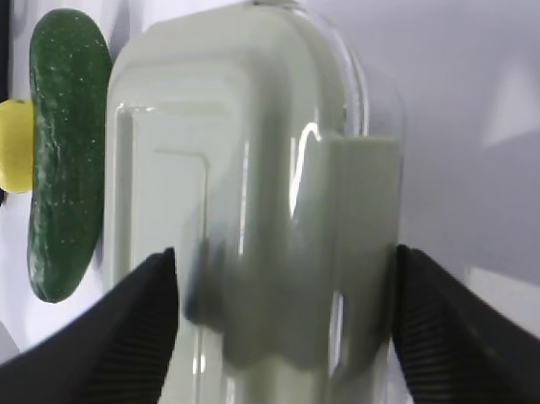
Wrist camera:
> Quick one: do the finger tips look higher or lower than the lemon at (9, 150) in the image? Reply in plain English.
The finger tips are lower in the image.
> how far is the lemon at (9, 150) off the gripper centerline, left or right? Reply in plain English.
7.1 inches to the left, roughly.
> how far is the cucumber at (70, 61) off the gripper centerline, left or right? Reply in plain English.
4.3 inches to the left, roughly.
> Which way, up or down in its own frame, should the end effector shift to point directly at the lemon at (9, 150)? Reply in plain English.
The gripper should go down.
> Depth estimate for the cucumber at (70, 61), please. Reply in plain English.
About 9.8 inches from the camera.
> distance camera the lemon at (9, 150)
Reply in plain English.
Its depth is about 12.6 inches.
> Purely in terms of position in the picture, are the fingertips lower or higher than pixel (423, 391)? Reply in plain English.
The fingertips are higher in the picture.
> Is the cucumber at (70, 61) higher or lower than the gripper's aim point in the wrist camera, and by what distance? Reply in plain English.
Jog 1.1 inches up.
